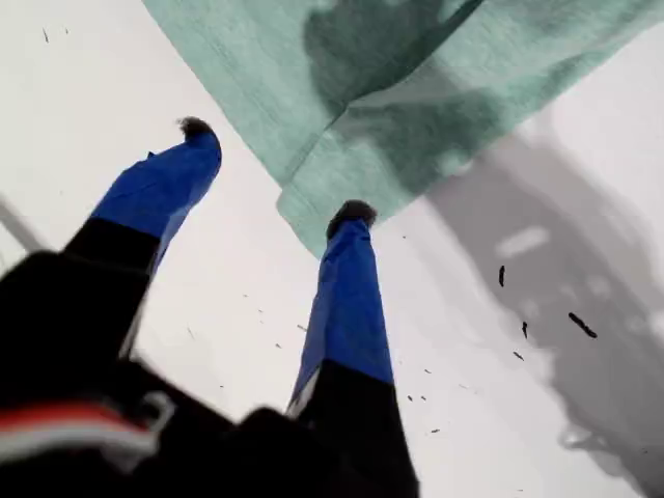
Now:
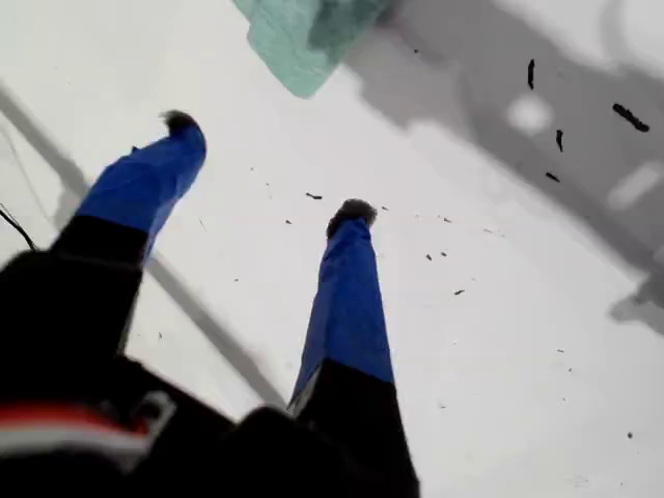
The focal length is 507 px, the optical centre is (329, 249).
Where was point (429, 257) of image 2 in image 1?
[410, 398]
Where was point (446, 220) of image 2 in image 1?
[426, 371]
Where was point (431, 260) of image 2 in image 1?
[411, 401]
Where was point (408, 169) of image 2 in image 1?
[394, 326]
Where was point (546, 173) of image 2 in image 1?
[512, 352]
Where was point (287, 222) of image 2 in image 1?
[274, 345]
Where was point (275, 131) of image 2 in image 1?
[273, 274]
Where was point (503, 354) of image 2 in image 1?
[470, 483]
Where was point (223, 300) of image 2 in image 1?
[202, 399]
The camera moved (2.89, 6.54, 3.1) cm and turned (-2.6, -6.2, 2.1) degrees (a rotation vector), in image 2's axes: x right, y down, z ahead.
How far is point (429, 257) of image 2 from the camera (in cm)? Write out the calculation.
Same point in image 1: (410, 398)
Lens distortion: small
Corrected for the turn = (410, 398) rotated by (2.6, 6.2, -2.1) degrees = (471, 372)
Parallax in y = 372 − 257 = 115 px
Pixels from centre = 372 − 249 = 123 px
Depth = (focal length × move down − pixels from centre × move ahead) ÷ parallax = (507 × 6.54 − 123 × 3.1) ÷ 115 = (3315.78 − 381.3) ÷ 115 = 2934.48 ÷ 115 = 25.5 cm
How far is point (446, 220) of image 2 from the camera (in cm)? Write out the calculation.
Same point in image 1: (426, 371)
Lens distortion: small
Corrected for the turn = (426, 371) rotated by (2.6, 6.2, -2.1) degrees = (487, 345)
Parallax in y = 345 − 220 = 125 px
Pixels from centre = 345 − 249 = 96 px
Depth = (focal length × move down − pixels from centre × move ahead) ÷ parallax = (507 × 6.54 − 96 × 3.1) ÷ 125 = (3315.78 − 297.6) ÷ 125 = 3018.18 ÷ 125 = 24.1 cm
